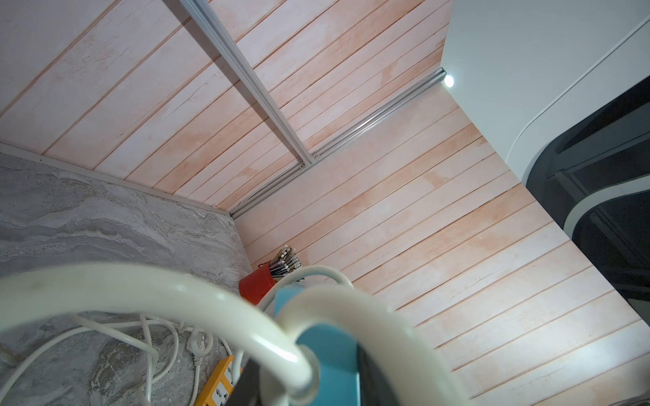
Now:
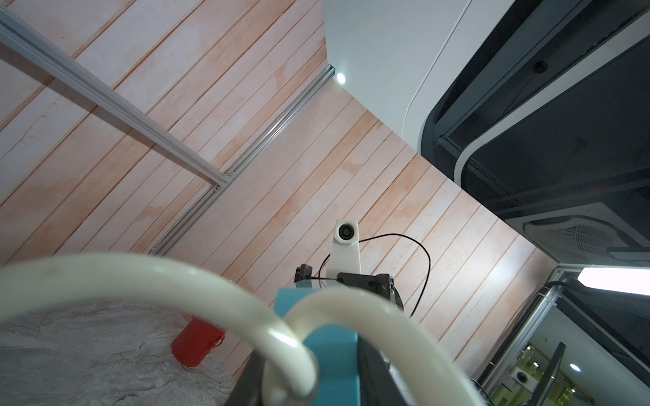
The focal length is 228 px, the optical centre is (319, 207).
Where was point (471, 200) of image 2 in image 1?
[579, 257]
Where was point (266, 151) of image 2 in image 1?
[353, 143]
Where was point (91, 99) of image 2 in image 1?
[238, 75]
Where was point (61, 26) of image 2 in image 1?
[234, 18]
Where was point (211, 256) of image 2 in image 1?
[283, 223]
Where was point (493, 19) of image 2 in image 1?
out of view
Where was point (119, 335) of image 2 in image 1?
[209, 259]
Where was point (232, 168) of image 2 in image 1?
[319, 152]
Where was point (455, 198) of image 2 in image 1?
[556, 247]
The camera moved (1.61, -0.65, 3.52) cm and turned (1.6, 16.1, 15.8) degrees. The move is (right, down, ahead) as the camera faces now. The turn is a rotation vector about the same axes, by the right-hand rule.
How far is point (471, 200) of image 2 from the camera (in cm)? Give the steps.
Match in image 1: (579, 257)
Lens distortion: small
With the camera's turn undone = (579, 257) rotated by (-1.6, -16.1, -15.8) degrees = (469, 202)
Shift in x = 469 - 471 = -2 px, too small to triangulate
Estimated depth ≈ 79.8 cm
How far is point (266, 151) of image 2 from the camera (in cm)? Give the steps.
Match in image 1: (353, 143)
Lens distortion: small
With the camera's turn undone = (353, 143) rotated by (-1.6, -16.1, -15.8) degrees = (271, 151)
Shift in x = 271 - 266 = 5 px, too small to triangulate
Estimated depth ≈ 83.9 cm
